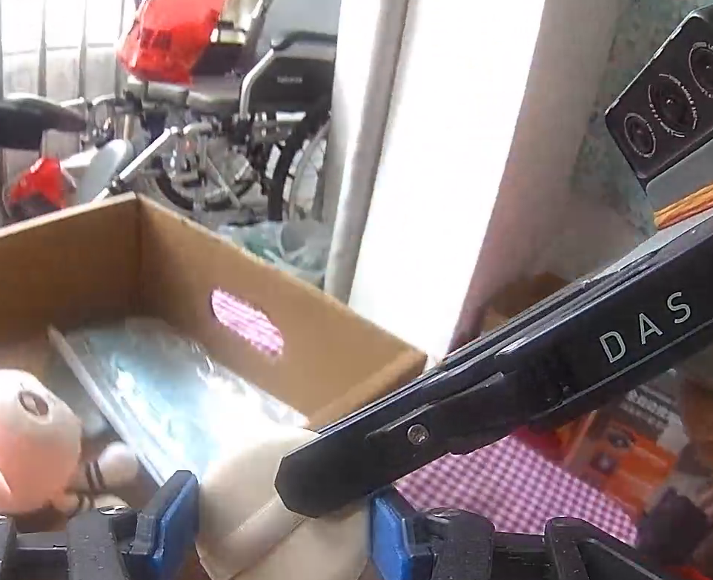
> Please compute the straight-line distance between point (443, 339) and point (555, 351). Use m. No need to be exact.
around 1.08 metres
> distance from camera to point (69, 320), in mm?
around 411 millimetres
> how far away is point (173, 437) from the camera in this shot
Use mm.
around 333 millimetres
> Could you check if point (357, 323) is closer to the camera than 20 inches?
yes
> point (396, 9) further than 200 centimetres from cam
no
